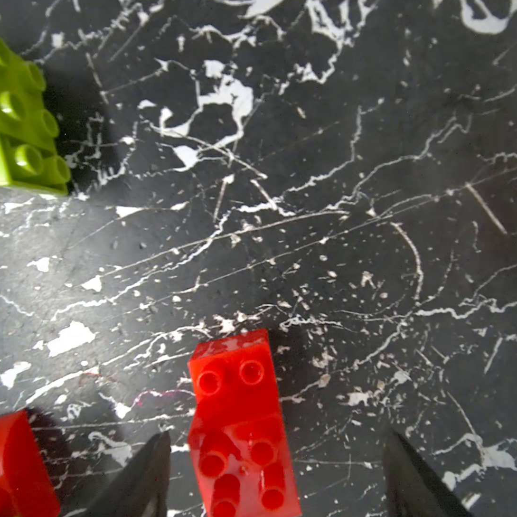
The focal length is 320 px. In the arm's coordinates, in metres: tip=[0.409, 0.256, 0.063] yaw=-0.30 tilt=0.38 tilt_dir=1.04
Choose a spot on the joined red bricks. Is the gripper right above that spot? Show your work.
Joined red bricks: at (242, 433)
Going straight down, the gripper lands at: (276, 424)
Gap right in the image: about -0.011 m
Gap up in the image: about -0.002 m
Image right, in the arm's axes = (cos(yaw), sin(yaw)) = (cos(-0.30), sin(-0.30)) = (0.955, -0.296)
Image up, in the arm's axes = (-sin(yaw), cos(yaw)) = (0.296, 0.955)
Move = gap right * image right + gap up * image up = -0.011 * (0.955, -0.296) + (-0.002) * (0.296, 0.955) = (-0.011, 0.001) m
Target = tip + move = (0.409, 0.256) + (-0.011, 0.001) = (0.398, 0.257) m
Length of the move = sqrt((-0.011)^2 + 0.001^2) = 0.011 m
Lined up (within 0.02 m)? 0.011 < 0.02, so yes
